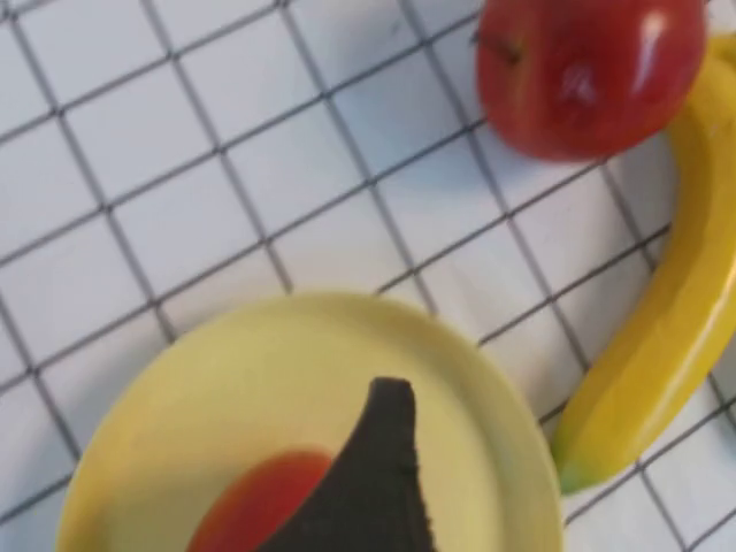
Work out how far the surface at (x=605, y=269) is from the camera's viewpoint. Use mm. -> About 298 mm
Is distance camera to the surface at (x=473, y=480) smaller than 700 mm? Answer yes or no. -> Yes
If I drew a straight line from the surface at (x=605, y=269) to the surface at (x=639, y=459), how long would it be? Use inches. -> About 3.2 in
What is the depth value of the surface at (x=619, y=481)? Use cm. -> About 29.1 cm
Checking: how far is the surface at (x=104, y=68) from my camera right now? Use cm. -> About 27.5 cm
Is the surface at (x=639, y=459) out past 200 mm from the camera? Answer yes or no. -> Yes
